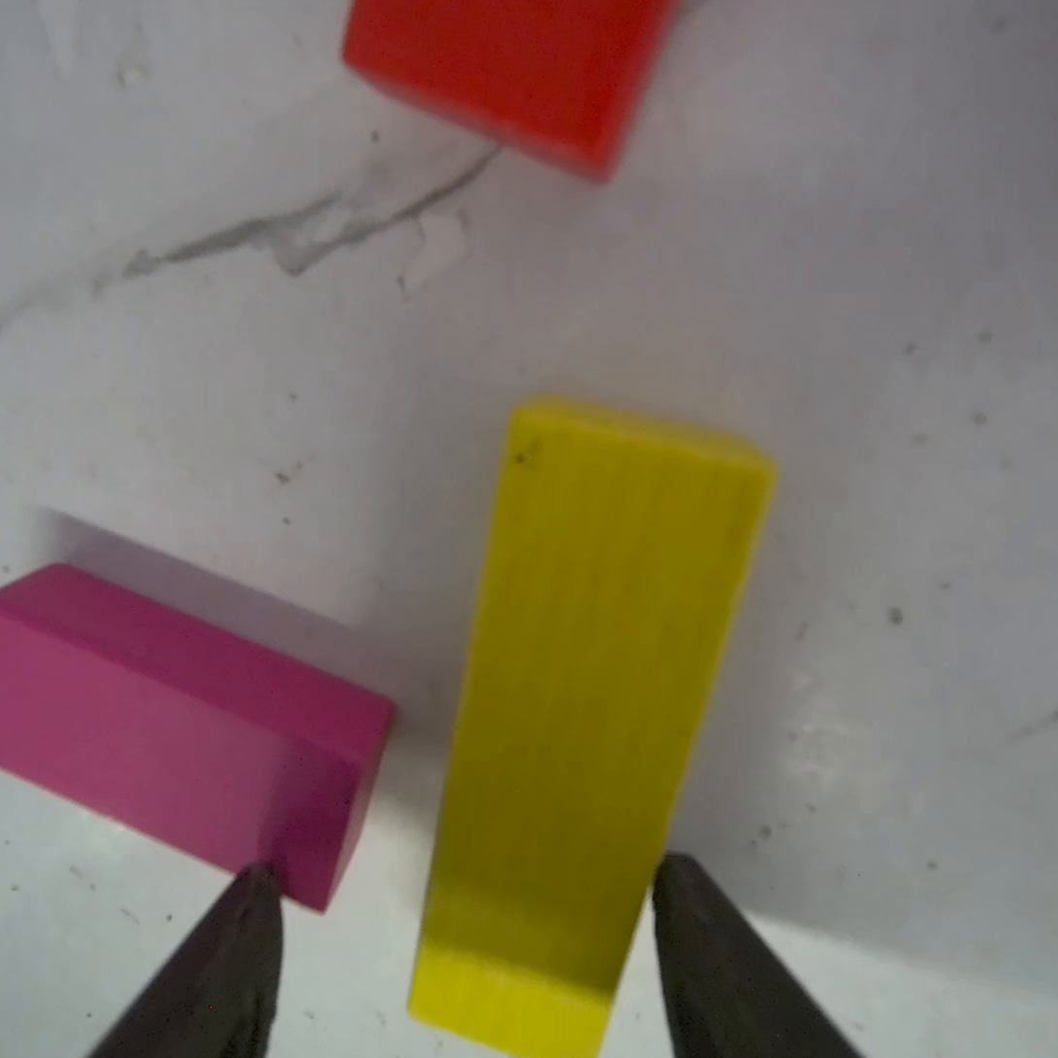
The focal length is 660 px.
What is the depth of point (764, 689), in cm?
8.8
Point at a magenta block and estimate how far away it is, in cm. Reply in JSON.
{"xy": [205, 739], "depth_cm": 9.2}
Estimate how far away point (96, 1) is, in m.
0.08
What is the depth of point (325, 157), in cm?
8.1
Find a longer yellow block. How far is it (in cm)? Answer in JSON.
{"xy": [633, 500], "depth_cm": 7.0}
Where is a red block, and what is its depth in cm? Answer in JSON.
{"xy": [516, 41], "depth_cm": 6.1}
